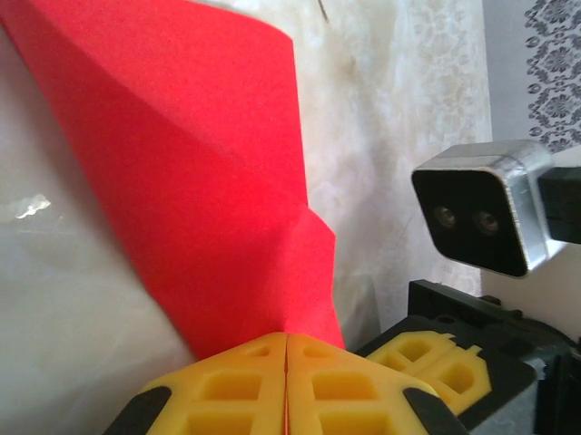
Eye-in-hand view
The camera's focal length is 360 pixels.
The alignment correction needed for the red paper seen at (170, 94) in the end effector's frame is 2 cm to the left and 6 cm up.
The red paper lies ahead of the gripper tips, along the gripper axis, by 1 cm.
